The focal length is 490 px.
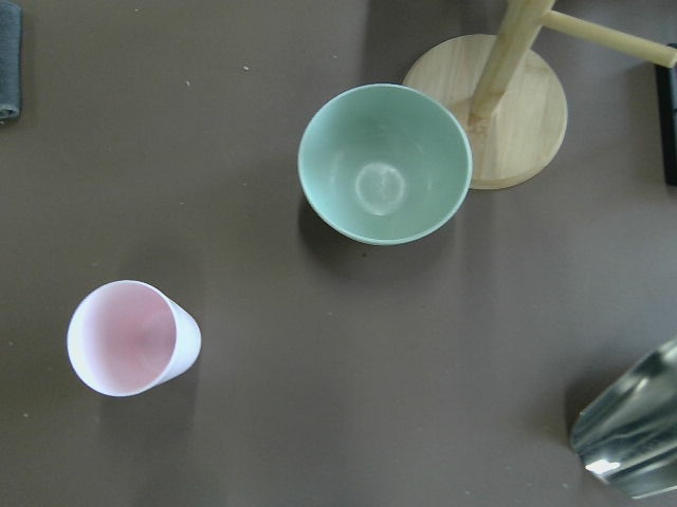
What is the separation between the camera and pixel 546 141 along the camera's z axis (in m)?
0.429

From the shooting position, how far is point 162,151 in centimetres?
44.8

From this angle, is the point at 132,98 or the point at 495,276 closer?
the point at 495,276

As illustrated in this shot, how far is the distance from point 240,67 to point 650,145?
0.381m

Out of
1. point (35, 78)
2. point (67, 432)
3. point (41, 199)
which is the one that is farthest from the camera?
point (35, 78)

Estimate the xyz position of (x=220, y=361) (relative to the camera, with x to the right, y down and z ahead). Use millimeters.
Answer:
(-98, 91, 403)

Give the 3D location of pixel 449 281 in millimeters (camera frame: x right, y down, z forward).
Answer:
(92, 25, 412)

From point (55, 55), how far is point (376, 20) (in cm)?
31.3

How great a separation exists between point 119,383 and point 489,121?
0.366 meters

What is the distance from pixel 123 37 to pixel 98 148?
0.118 m

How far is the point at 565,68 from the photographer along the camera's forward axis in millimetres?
455

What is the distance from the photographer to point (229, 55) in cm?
46.9

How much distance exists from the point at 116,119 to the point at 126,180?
0.062 metres

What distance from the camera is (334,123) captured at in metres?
0.402

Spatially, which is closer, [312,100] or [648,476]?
[648,476]

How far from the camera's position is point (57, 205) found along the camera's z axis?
439 millimetres

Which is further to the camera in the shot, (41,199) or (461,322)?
(41,199)

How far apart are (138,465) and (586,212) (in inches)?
16.78

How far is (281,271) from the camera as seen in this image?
419 millimetres

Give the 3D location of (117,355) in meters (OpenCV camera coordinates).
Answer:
(-0.172, 0.080, 0.379)

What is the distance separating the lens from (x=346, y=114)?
0.403 metres

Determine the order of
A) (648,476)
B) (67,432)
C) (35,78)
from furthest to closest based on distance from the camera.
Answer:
(35,78), (67,432), (648,476)

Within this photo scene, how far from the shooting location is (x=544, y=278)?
0.411 metres
